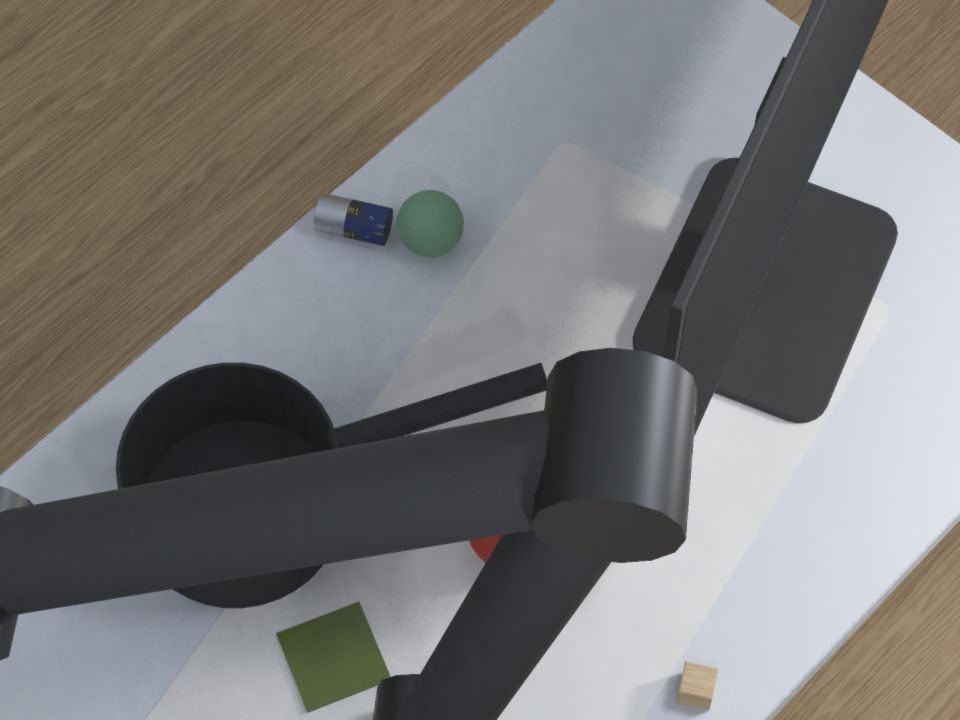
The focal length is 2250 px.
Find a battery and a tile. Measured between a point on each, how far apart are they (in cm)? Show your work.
Battery: pixel (353, 219), depth ≈ 189.0 cm
Tile: pixel (333, 656), depth ≈ 173.6 cm
Difference across the image ≈ 34.6 cm
Depth difference = 189.0 − 173.6 = 15.4 cm
Total distance = √(difference across the image² + depth difference²) = √(34.6² + 15.4²) = 37.9 cm
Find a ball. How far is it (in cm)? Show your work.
Position in the image: (430, 223)
Edge pixels: (406, 247), (453, 200)
Size in pixels = √((453 − 406)² + (247 − 200)²) = 66 px
Real size ≈ 5.6 cm
Distance from the camera = focal length × real size ÷ size in pixels = 2250 × 5.6 ÷ 66 = 190.9 cm
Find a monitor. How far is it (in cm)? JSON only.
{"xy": [748, 232], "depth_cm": 155.0}
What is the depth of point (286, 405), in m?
1.787
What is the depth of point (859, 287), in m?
1.882
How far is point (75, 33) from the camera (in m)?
2.790
